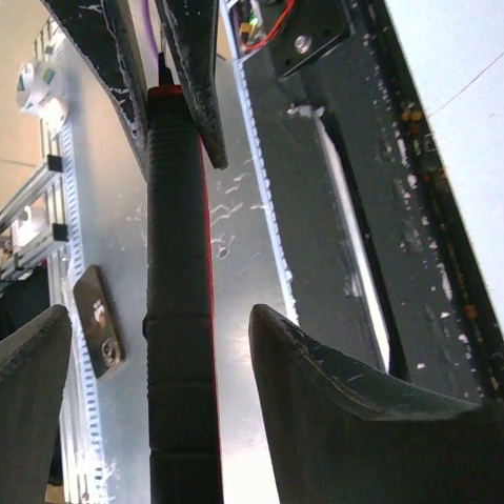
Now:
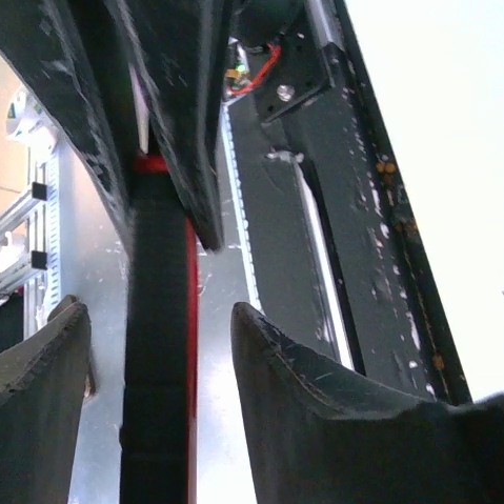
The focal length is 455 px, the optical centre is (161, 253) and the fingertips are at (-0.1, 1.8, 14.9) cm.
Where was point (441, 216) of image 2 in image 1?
[471, 162]
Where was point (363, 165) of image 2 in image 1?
[388, 115]
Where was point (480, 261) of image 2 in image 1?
out of view
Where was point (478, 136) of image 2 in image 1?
out of view
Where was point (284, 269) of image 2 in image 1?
[309, 226]
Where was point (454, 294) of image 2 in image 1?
[487, 241]
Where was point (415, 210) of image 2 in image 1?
[442, 158]
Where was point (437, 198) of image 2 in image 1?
[466, 144]
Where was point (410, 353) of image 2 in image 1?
[442, 303]
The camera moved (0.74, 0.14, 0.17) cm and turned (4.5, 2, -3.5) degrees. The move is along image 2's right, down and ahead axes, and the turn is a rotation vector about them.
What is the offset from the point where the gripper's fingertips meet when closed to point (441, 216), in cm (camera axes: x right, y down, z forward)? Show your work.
Same point in image 1: (471, 162)
Lens distortion: small
Without the rotation = (471, 162) rotated by (-4.5, -2, 3.5) degrees = (449, 218)
Shift in x = 449 - 441 = 8 px, too small to triangulate
Depth ≈ 30.2 cm
Right of the camera ≈ 18.8 cm
Down from the camera ≈ -2.5 cm
From the fingertips = (right, down, depth) - fingertips = (18.8, -2.5, 30.2) - (-0.1, 1.8, 14.9) = (18.9, -4.3, 15.3) cm
Would the fingertips close on that exact spot? no
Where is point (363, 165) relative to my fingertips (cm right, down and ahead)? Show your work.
Same point in image 1: (388, 115)
Lens distortion: small
Without the rotation = (388, 115) rotated by (-4.5, -2, 3.5) degrees = (371, 168)
Shift in x = 371 - 363 = 8 px, too small to triangulate
Depth ≈ 34.8 cm
Right of the camera ≈ 15.6 cm
Down from the camera ≈ -6.8 cm
From the fingertips = (right, down, depth) - fingertips = (15.6, -6.8, 34.8) - (-0.1, 1.8, 14.9) = (15.7, -8.6, 19.9) cm
Would the fingertips close on that exact spot? no
